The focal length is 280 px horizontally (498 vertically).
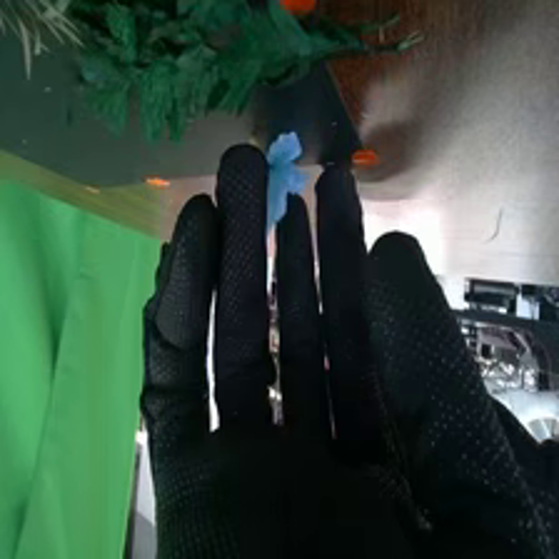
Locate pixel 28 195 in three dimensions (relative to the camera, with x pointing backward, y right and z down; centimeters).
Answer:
(-96.0, -87.1, -15.7)

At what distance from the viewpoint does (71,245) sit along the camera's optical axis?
1072 millimetres

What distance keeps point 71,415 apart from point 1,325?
281 millimetres

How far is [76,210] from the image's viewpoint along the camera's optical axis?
1.083 meters

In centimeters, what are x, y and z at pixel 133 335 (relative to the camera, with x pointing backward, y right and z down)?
(-124.3, -65.9, 14.6)

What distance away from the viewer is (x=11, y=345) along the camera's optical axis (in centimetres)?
93.1

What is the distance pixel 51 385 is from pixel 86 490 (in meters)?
0.279

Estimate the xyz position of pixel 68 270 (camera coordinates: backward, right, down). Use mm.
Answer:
(-1063, -812, -14)

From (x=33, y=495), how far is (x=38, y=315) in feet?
1.160

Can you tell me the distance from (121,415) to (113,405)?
0.044m

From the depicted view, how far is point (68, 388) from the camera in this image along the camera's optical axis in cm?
105.6

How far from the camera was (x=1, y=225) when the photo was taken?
90.4cm

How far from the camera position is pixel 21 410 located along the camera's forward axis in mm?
956

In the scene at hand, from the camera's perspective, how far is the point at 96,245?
44.30 inches

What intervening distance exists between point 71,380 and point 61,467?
18.2 centimetres

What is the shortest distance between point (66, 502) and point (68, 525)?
0.052 meters

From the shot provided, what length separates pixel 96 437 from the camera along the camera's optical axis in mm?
1137

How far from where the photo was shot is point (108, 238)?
45.67 inches
